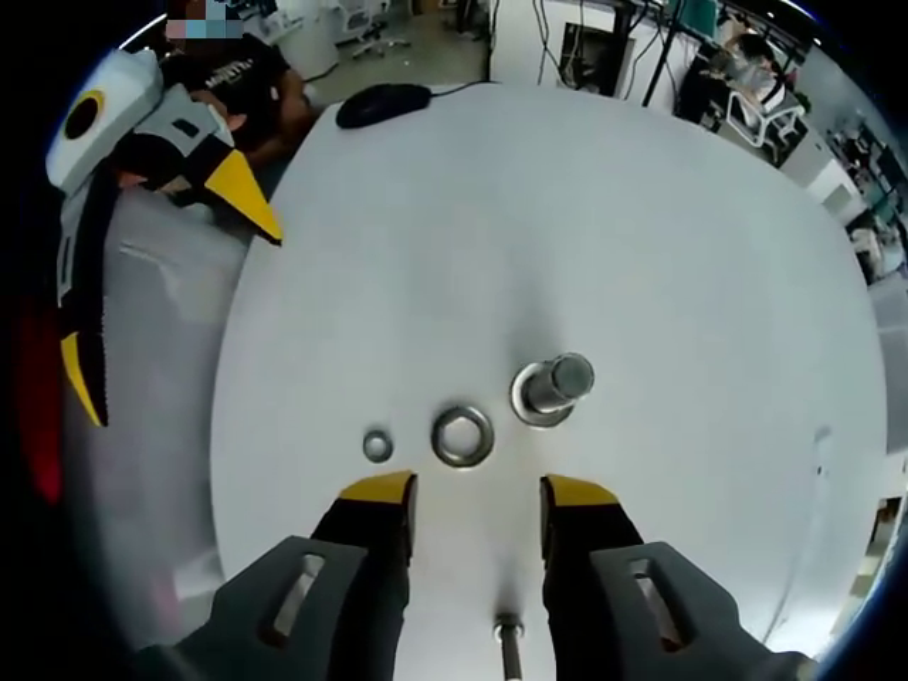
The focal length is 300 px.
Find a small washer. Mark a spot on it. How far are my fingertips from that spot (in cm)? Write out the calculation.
Where the fingertips would meet: pixel (473, 483), depth ~ 12.5 cm
Small washer: pixel (458, 460), depth ~ 15.8 cm
Ahead = object depth - fingertip depth = 15.8 - 12.5 = 3.3 cm
Right of the fingertips ~ -0.7 cm
Down from the fingertips ~ 0.1 cm
Straight-line distance = sqrt(ahead**2 + right**2 + down**2) = sqrt(3.3**2 + (-0.7)**2 + 0.1**2) = 3.4 cm
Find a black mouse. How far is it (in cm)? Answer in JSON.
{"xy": [373, 105], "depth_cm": 23.5}
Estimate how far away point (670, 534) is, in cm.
13.2
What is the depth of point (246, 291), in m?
0.20
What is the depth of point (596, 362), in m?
0.17
